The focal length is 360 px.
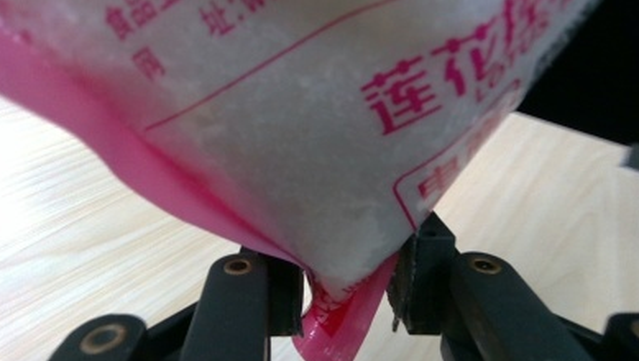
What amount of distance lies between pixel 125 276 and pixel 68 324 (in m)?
0.026

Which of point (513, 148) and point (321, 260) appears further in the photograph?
point (513, 148)

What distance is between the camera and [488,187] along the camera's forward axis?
0.733 ft

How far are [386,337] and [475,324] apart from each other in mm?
90

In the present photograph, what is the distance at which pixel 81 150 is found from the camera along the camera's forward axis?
8.85 inches

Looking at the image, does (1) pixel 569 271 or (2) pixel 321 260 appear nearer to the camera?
(2) pixel 321 260

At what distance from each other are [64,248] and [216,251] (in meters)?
0.069

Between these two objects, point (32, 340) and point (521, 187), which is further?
point (521, 187)

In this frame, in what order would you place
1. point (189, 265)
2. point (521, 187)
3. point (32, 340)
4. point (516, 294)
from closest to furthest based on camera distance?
point (516, 294), point (32, 340), point (189, 265), point (521, 187)

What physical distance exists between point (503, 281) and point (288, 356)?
0.288ft

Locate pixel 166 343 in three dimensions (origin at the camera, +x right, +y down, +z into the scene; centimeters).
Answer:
(-2.7, 2.8, 6.0)

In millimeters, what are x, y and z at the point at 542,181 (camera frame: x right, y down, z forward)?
(143, 1, 231)

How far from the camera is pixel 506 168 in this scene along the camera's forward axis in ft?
0.787

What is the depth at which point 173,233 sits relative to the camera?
17.3 cm

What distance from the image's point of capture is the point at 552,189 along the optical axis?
8.84 inches

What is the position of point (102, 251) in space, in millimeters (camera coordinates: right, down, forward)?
(-100, 33, 160)

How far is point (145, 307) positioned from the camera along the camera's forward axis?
0.456 feet

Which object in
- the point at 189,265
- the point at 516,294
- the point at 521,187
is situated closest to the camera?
the point at 516,294

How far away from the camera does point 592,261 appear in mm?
179

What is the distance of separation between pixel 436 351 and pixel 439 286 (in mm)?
77

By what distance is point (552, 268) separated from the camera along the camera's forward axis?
0.175 meters

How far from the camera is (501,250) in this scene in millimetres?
182
